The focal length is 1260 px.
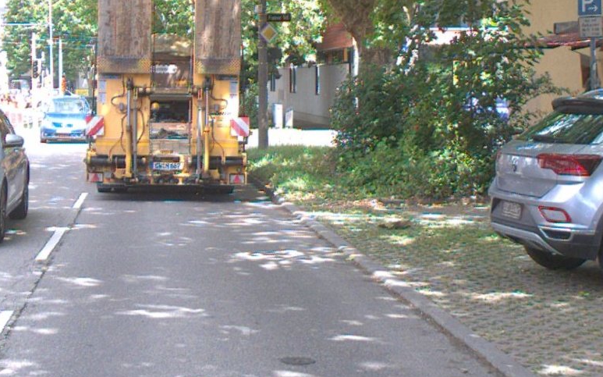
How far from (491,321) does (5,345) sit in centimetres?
352

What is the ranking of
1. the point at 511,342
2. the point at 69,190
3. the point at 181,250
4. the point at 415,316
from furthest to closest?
the point at 69,190
the point at 181,250
the point at 415,316
the point at 511,342

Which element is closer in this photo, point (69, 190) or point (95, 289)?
point (95, 289)

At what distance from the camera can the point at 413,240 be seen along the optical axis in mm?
14269

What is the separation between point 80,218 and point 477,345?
31.5 feet

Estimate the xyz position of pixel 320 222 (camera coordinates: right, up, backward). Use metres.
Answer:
(0.24, -0.41, -16.65)

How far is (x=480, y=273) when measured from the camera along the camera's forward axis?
11619 mm

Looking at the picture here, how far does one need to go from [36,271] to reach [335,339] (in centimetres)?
409

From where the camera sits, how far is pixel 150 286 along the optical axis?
10.9 m

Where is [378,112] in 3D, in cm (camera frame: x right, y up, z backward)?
(138, 132, -2282)

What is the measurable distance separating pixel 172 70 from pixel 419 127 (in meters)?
11.5

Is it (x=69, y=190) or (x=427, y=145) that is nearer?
(x=427, y=145)

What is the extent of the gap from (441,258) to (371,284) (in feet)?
5.37

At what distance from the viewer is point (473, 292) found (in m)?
10.6

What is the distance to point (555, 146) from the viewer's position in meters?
10.4

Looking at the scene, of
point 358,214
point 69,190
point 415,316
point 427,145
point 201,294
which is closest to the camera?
point 415,316

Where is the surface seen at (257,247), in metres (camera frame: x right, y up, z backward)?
(-0.49, -0.61, -14.03)

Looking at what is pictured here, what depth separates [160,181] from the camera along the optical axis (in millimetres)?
19332

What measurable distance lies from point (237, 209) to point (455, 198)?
323cm

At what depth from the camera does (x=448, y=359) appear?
8039 millimetres

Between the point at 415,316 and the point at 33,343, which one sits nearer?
the point at 33,343

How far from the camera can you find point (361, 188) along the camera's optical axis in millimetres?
19727

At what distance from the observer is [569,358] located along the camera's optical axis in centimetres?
803
